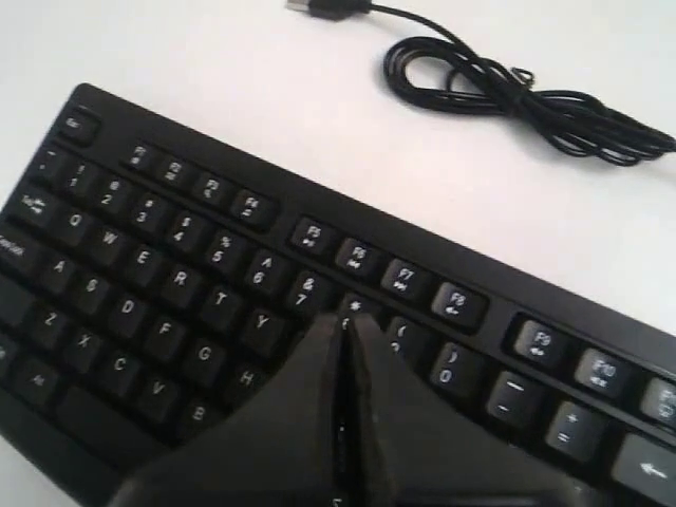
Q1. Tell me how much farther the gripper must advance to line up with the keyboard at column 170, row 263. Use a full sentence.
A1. Moving straight along its axis, the tool tip reaches the level of the keyboard after 8.8 centimeters.

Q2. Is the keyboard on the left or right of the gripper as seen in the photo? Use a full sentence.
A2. Compared with the jaws, the keyboard is off to the left.

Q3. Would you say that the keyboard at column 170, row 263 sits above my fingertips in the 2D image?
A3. Yes.

